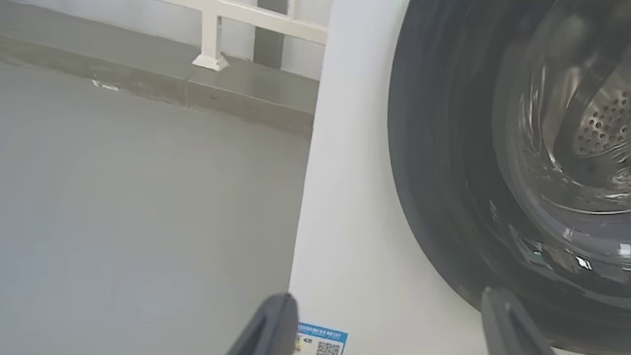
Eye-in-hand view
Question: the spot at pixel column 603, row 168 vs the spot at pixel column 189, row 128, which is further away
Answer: spot at pixel column 189, row 128

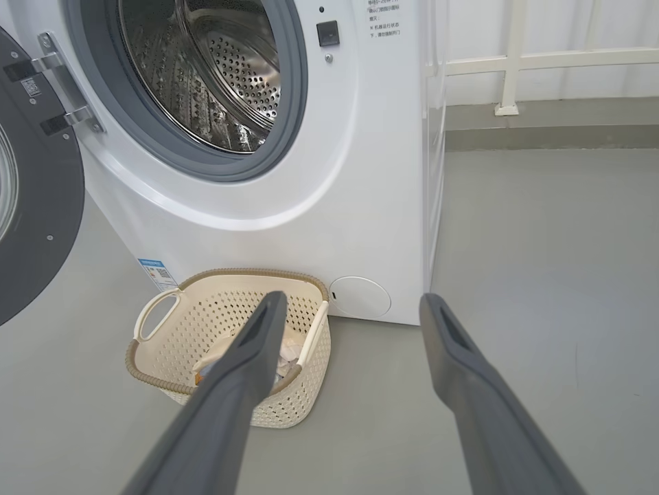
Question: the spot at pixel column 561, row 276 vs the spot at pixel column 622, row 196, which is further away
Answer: spot at pixel column 622, row 196

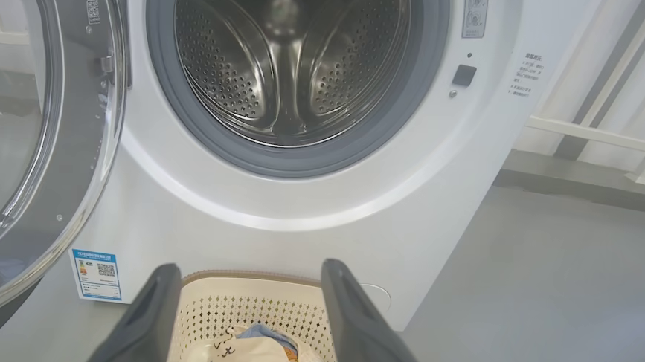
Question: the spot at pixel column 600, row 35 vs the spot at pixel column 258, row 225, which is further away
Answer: spot at pixel column 600, row 35

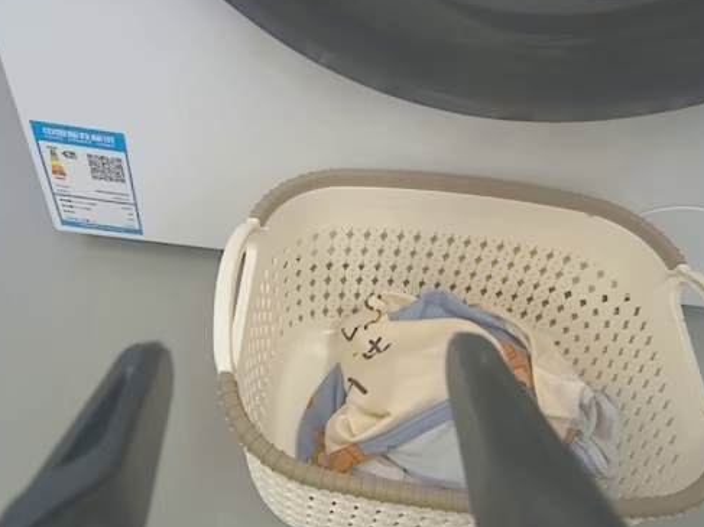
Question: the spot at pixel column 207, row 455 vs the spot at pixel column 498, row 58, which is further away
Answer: spot at pixel column 207, row 455

